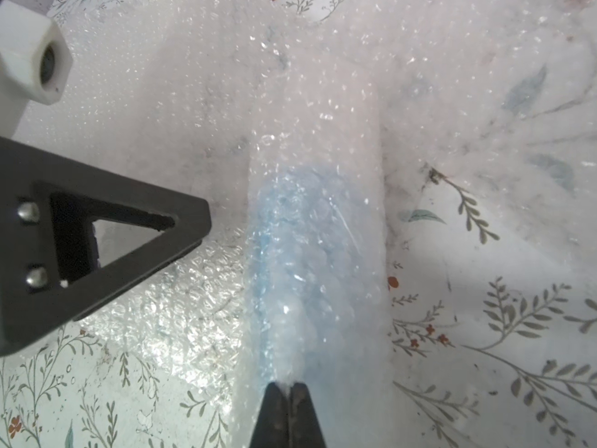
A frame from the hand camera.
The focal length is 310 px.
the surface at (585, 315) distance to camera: 5.3 inches
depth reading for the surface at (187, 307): 8.5 inches
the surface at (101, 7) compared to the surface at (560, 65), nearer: the surface at (560, 65)
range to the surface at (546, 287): 5.6 inches
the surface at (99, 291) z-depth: 4.1 inches
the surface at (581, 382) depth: 5.1 inches
